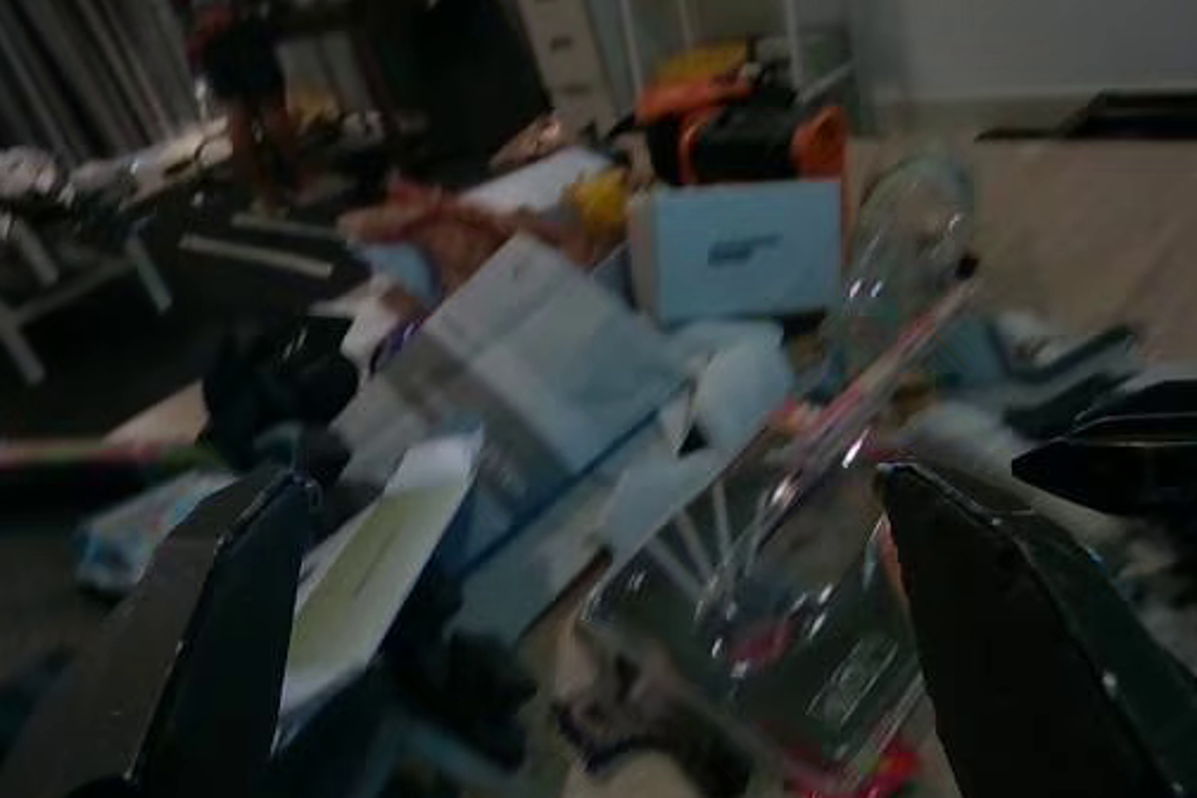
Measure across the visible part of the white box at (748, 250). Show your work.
True size: about 11.2 cm
Endpoints: (630, 260), (838, 243)
Size in the image = sqrt((838 - 630)^2 + (260 - 243)^2) = 209 px
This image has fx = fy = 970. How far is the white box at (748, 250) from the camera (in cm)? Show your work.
Depth = focal length * true size / size in the image = 970 * 11.2 / 209 = 52.0 cm
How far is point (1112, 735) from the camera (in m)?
0.069
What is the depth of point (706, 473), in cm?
39.6
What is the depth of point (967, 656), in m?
0.089
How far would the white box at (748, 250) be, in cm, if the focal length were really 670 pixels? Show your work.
Depth = focal length * true size / size in the image = 670 * 11.2 / 209 = 35.9 cm
